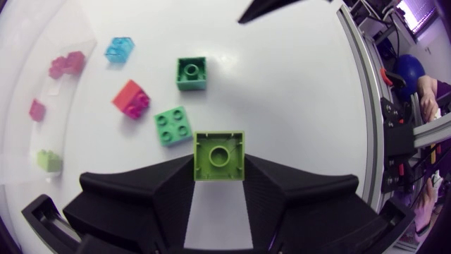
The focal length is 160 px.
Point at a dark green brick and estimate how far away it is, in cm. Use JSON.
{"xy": [190, 74], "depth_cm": 16.1}
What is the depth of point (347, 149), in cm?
17.5
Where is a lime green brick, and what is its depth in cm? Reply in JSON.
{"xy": [219, 155], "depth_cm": 9.6}
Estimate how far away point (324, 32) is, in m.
0.240
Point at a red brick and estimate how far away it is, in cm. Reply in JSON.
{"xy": [130, 99], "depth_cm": 13.8}
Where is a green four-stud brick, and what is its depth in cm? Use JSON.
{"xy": [173, 126], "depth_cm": 14.7}
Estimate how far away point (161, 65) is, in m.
0.186
